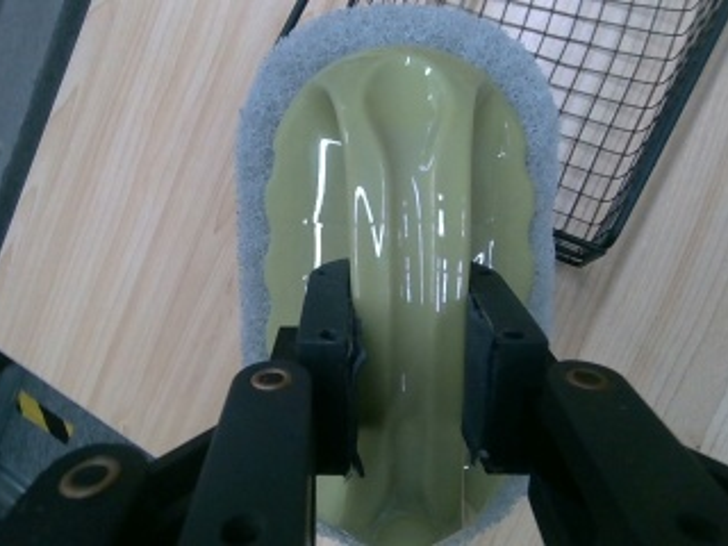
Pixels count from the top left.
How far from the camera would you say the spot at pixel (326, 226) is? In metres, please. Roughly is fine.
About 0.10 metres.
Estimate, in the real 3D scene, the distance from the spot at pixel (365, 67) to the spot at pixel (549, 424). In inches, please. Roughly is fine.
About 3 inches.
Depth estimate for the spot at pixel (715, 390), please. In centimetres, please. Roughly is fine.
About 24 centimetres.
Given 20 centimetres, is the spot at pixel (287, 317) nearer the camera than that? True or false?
True.
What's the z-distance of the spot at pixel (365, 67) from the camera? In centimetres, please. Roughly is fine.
About 9 centimetres.
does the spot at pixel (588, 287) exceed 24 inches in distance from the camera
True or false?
False.
